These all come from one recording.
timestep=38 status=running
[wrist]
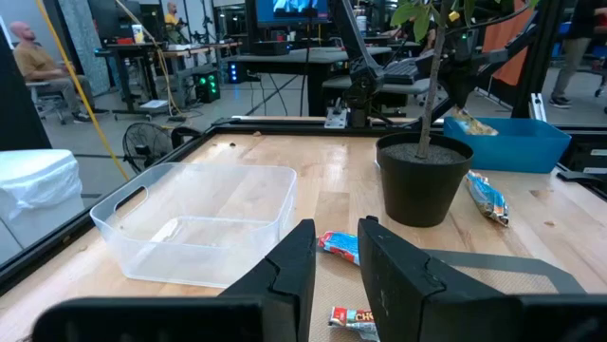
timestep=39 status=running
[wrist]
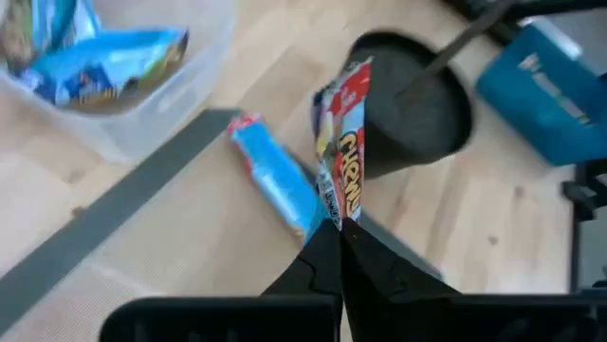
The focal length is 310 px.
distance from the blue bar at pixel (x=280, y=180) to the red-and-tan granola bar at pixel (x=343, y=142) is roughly 163 millimeters
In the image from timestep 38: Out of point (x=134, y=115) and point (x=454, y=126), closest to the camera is point (x=454, y=126).
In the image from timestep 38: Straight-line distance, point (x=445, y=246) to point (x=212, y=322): 394 millimeters.
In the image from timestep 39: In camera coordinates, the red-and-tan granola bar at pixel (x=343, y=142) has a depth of 107 millimeters.
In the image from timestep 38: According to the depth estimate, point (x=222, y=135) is 789 millimeters from the camera.
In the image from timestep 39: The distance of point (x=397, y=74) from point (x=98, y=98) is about 251 millimeters.
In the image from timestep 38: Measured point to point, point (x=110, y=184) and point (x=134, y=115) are 1743 millimeters apart.
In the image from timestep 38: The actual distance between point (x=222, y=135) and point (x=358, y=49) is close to 393 millimeters.
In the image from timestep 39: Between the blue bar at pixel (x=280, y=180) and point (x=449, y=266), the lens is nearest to the blue bar at pixel (x=280, y=180).
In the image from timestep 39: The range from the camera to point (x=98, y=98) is 242 millimeters.
